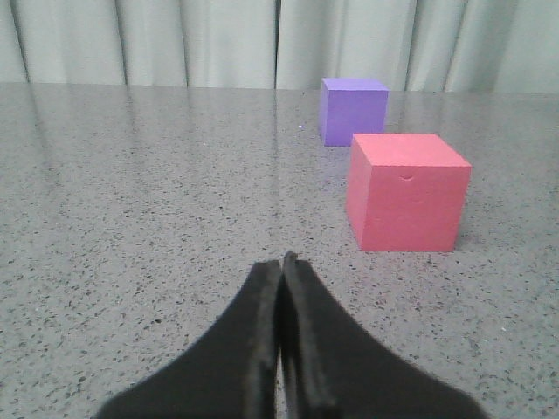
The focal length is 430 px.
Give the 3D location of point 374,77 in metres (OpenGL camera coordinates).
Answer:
(0.150, 0.181, -0.688)

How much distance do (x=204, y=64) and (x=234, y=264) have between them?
0.501m

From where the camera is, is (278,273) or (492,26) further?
(492,26)

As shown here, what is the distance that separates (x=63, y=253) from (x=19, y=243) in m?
0.034

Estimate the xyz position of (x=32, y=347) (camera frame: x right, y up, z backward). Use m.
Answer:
(-0.115, -0.073, -0.200)

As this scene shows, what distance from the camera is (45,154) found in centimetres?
42.1

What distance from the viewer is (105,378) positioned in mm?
185

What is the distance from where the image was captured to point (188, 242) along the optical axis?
283 millimetres

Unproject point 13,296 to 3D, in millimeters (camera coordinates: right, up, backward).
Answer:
(-143, -57, -232)

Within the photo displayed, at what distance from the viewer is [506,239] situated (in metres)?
0.294

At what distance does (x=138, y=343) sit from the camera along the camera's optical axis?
204 millimetres

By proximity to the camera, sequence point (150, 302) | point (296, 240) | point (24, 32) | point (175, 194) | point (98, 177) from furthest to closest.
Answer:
point (24, 32) > point (98, 177) > point (175, 194) > point (296, 240) > point (150, 302)

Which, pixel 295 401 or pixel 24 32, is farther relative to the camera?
pixel 24 32

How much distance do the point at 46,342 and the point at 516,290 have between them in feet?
0.812

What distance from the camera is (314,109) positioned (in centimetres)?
59.2

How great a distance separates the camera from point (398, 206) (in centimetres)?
26.3

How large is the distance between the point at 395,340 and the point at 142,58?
0.614 metres

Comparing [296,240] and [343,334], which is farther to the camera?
[296,240]

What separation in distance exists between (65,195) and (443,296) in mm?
286

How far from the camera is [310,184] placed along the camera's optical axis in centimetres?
36.8

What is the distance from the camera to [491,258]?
0.273m

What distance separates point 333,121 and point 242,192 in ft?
0.475

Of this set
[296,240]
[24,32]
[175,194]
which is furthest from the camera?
[24,32]
